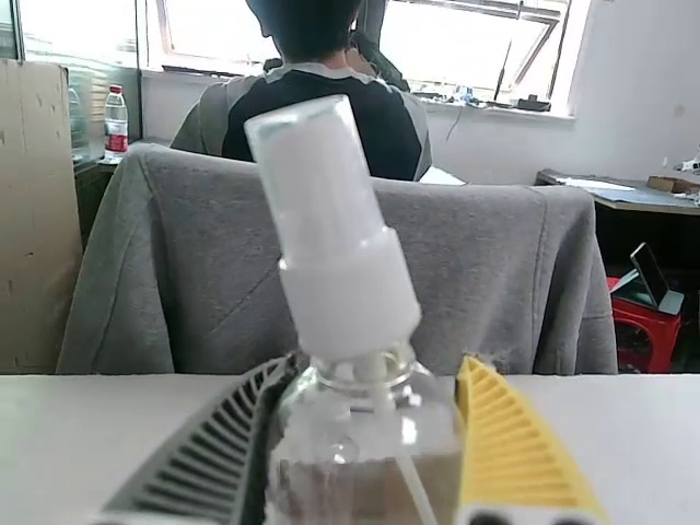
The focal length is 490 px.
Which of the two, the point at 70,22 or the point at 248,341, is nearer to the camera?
the point at 248,341

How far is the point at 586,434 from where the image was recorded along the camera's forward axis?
0.423 metres

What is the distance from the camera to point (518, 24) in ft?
7.841

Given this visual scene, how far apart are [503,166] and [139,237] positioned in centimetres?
229.7

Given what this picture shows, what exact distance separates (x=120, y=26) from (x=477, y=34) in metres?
1.597

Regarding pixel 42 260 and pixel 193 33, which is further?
pixel 193 33

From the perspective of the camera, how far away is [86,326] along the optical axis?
0.500m

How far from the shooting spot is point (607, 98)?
2.440 m

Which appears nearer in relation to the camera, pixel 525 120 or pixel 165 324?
pixel 165 324

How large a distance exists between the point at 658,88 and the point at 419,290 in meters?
2.595

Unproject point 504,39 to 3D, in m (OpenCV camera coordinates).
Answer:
(0.742, -1.089, 2.405)

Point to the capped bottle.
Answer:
(361, 448)

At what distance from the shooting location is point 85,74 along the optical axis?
5.591 feet

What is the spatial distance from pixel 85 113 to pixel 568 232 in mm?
1712

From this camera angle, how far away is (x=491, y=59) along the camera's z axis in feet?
7.959

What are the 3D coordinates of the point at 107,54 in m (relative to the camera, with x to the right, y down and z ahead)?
(-0.926, -0.797, 1.877)

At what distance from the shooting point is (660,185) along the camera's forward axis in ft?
6.624

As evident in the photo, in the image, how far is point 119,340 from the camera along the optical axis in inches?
19.45
